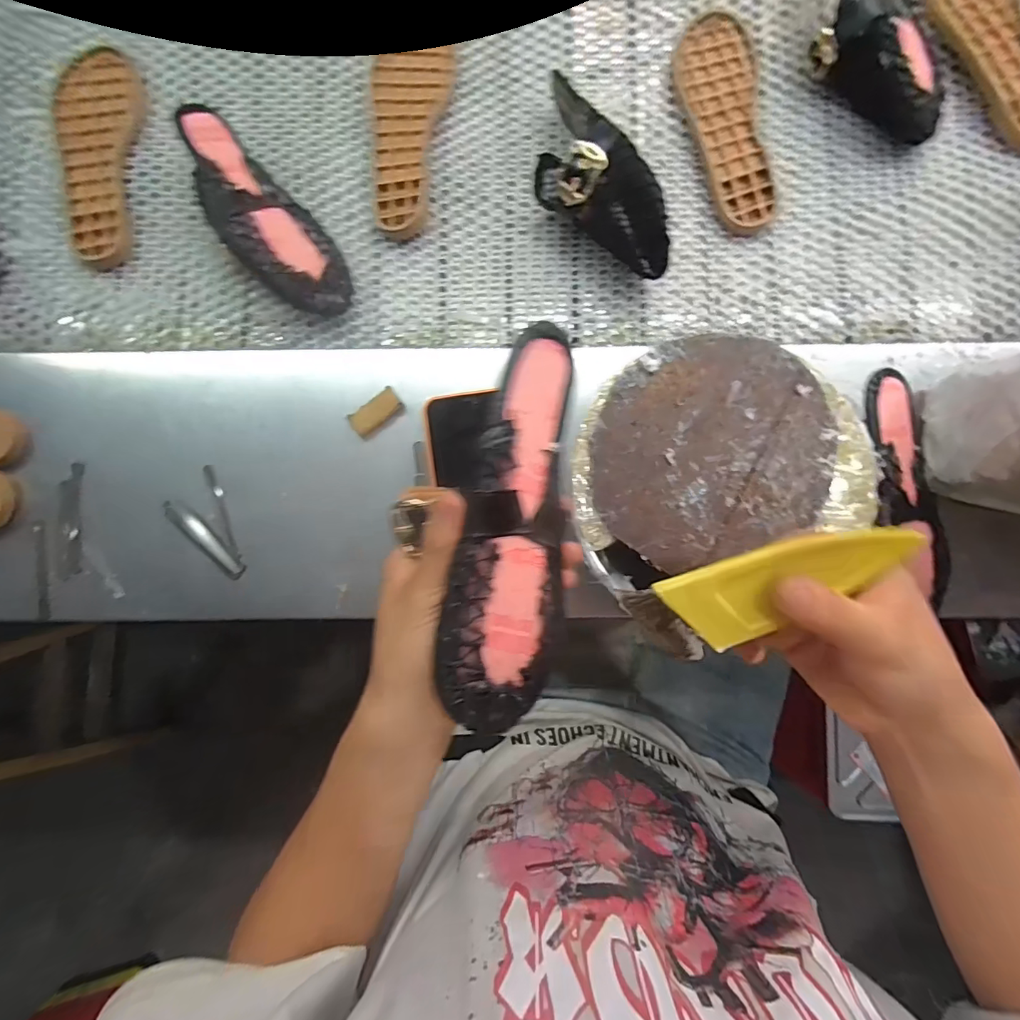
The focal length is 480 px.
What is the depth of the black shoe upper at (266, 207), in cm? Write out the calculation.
Opposite edges: (174, 119), (349, 308)
Physical size ≈ 23.8 cm
Apparent size = sqrt((349 - 174)^2 + (308 - 119)^2) = 258 px
Depth = focal length * physical size / apparent size = 480 * 23.8 / 258 = 44.3 cm
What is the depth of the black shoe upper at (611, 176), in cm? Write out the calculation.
Opposite edges: (552, 71), (661, 277)
Physical size ≈ 21.2 cm
Apparent size = sqrt((661 - 552)^2 + (277 - 71)^2) = 233 px
Depth = focal length * physical size / apparent size = 480 * 21.2 / 233 = 43.7 cm
